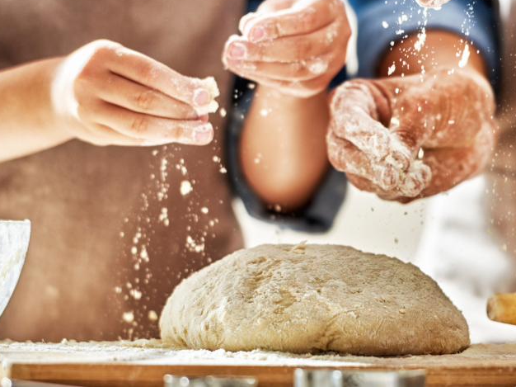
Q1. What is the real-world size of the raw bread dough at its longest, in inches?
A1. ~8.8 inches

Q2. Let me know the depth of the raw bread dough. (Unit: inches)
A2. ~24.6 inches

